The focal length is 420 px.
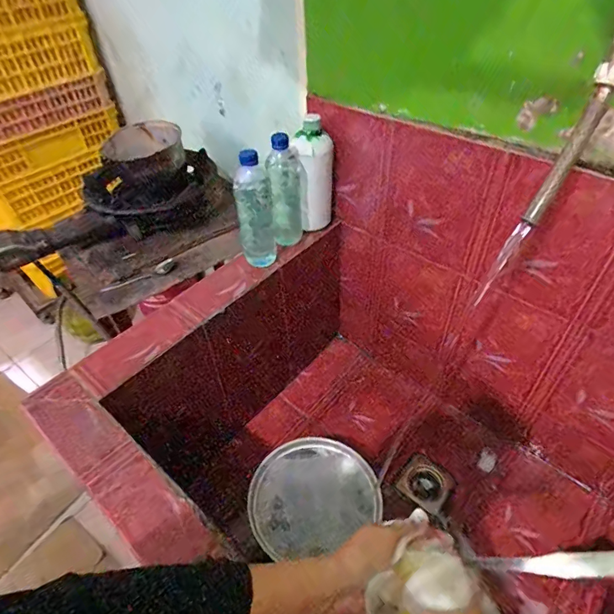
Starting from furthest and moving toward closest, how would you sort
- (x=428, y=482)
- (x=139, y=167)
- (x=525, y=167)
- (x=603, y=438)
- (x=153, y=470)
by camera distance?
(x=139, y=167)
(x=428, y=482)
(x=603, y=438)
(x=525, y=167)
(x=153, y=470)

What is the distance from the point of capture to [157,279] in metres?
1.028

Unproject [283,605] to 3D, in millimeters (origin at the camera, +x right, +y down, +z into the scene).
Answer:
(-21, 263, 374)

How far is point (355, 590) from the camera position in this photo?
15.24 inches

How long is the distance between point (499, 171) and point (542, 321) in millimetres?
285

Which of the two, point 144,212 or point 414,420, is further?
point 144,212

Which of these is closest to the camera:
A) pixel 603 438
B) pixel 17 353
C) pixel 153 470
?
pixel 153 470

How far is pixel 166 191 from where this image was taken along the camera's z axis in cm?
116.6

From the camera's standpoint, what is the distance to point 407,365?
3.408ft

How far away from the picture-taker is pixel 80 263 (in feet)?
3.778

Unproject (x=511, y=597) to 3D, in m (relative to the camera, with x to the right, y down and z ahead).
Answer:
(0.382, 0.542, 0.792)

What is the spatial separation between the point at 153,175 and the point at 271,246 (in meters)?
0.465

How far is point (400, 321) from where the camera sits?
101.1cm

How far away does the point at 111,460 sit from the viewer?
57.4 cm

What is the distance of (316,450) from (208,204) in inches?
30.06

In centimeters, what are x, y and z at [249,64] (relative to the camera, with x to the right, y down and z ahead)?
(-15.9, -66.9, 117.3)

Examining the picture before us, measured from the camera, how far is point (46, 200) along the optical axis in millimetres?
1800

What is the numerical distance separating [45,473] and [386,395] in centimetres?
133.3

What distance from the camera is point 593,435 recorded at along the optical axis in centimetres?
82.9

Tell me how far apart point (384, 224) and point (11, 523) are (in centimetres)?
177.8

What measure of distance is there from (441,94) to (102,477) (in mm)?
1036

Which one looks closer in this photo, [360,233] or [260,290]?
[260,290]

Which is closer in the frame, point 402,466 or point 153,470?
point 153,470
